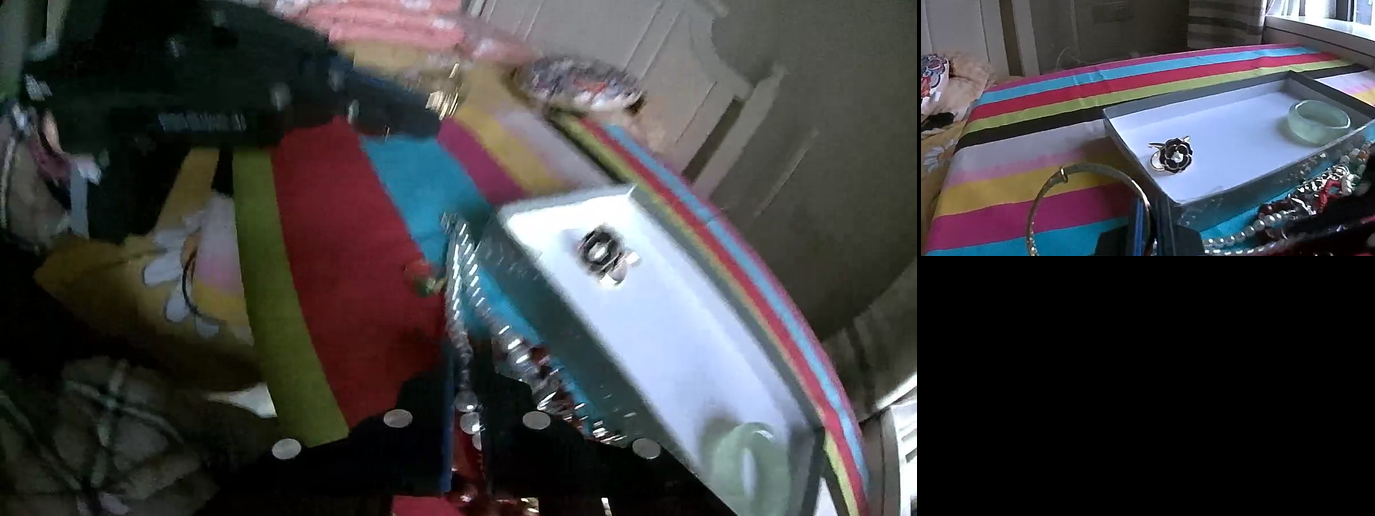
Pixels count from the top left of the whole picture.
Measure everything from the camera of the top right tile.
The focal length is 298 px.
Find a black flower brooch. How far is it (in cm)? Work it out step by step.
Position in the image: (1173, 154)
Edge pixels: (1150, 160), (1192, 152)
Size in the image = √((1192 - 1150)² + (160 - 152)²) = 43 px
Physical size ≈ 3.9 cm
Distance = focal length · physical size / size in the image = 298 · 3.9 / 43 = 27.0 cm
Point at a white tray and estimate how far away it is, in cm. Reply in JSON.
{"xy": [1229, 124], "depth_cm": 33.0}
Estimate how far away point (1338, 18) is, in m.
0.96
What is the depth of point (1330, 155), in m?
0.23
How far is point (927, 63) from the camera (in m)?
0.73
